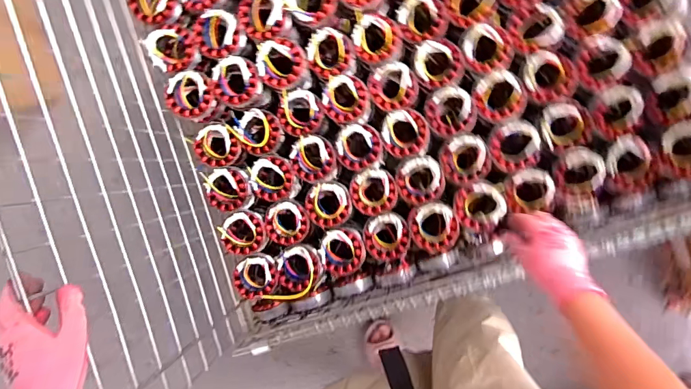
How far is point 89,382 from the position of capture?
446 mm

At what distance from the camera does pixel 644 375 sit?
1.226 ft

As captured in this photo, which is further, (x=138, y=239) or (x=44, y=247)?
(x=138, y=239)

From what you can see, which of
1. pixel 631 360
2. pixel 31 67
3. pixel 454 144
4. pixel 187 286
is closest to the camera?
pixel 631 360

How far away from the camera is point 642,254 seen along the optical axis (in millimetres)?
1099

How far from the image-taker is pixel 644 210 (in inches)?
29.76

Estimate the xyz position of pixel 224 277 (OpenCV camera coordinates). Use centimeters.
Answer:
(-22.9, 15.7, 78.5)

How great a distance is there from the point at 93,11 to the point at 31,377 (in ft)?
1.744

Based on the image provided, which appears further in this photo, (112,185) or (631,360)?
(112,185)

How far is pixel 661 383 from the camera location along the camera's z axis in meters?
0.363

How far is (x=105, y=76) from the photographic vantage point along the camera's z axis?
623mm

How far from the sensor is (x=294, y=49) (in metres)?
0.738

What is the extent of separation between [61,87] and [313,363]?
99.5cm

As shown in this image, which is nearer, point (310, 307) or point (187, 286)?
point (187, 286)

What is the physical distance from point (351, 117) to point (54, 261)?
51.2 centimetres

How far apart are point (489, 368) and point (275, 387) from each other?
2.704 ft

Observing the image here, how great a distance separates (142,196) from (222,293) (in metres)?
0.242

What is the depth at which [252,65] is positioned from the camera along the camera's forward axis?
0.752m

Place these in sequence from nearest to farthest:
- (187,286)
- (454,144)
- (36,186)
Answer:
(36,186) < (187,286) < (454,144)

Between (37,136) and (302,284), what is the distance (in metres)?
0.488

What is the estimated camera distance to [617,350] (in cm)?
40.2

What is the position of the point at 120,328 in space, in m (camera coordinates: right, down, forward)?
(-0.276, 0.164, 0.507)

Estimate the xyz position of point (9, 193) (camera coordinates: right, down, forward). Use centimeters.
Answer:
(-34.2, -0.1, 42.1)
